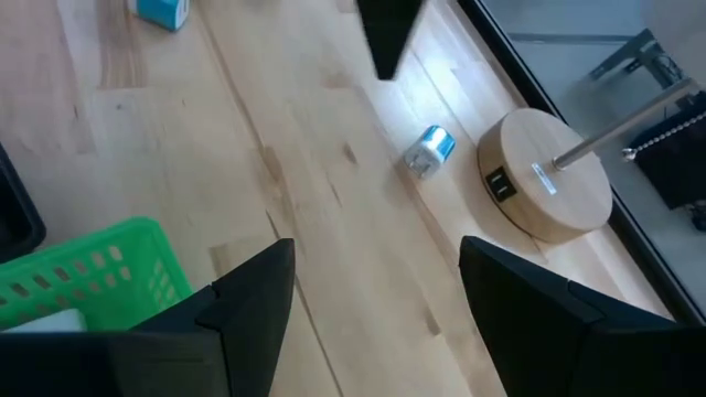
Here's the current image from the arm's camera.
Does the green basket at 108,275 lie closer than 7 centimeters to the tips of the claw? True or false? False.
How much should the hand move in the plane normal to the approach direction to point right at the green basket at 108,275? 13.0 centimeters to the left; 4.2 centimeters down.
